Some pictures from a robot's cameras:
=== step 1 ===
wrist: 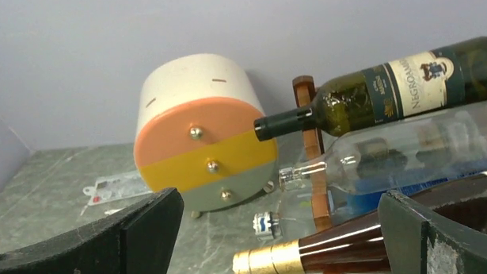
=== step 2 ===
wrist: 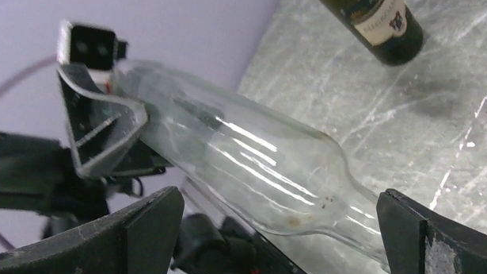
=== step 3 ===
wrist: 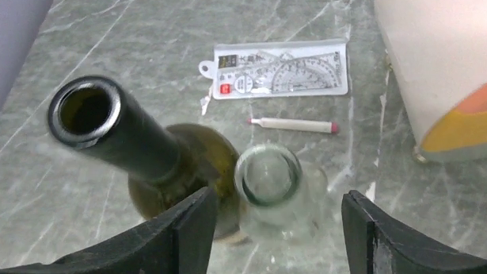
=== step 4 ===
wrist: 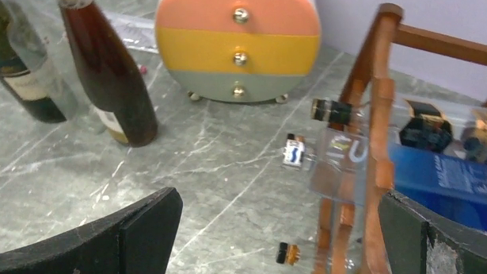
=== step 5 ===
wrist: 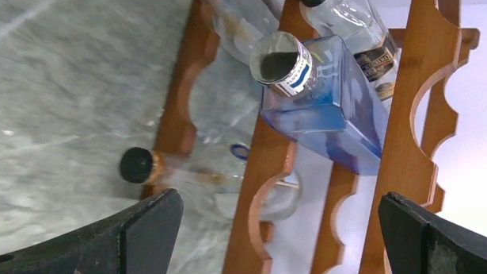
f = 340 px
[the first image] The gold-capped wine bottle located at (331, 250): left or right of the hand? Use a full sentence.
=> With respect to the fingers, the gold-capped wine bottle located at (331, 250) is located on the right.
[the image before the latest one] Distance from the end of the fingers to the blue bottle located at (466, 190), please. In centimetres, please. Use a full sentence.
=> The straight-line distance between the gripper tips and the blue bottle located at (466, 190) is 29.2 centimetres.
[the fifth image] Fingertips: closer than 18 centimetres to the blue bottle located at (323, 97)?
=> Yep.
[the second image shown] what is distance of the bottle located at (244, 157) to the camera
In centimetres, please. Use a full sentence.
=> Measured from the camera, the bottle located at (244, 157) is 20.3 centimetres away.
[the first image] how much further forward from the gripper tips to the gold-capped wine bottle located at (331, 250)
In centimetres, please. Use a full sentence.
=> Depth-wise, along the approach, the gold-capped wine bottle located at (331, 250) lies in front of the fingers by 4.0 centimetres.
